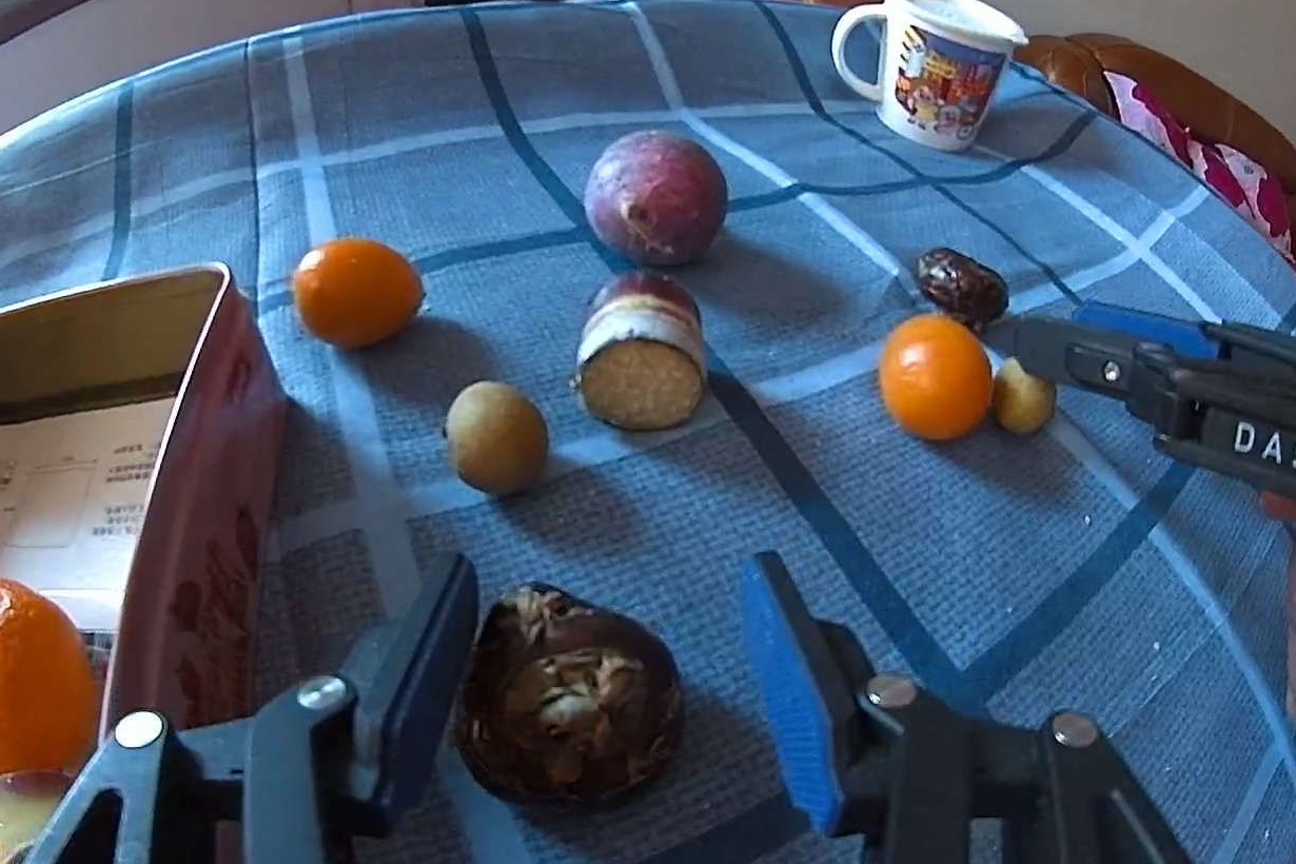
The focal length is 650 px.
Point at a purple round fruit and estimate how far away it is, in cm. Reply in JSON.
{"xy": [656, 197], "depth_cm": 21.0}
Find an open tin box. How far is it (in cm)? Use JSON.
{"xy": [203, 357], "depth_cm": 12.6}
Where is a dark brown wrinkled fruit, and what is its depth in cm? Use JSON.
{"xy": [567, 706], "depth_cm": 10.0}
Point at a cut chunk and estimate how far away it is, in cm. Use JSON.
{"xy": [642, 361], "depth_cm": 16.5}
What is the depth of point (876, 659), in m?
0.134
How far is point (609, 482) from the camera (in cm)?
16.8
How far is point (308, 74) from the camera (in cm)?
29.3
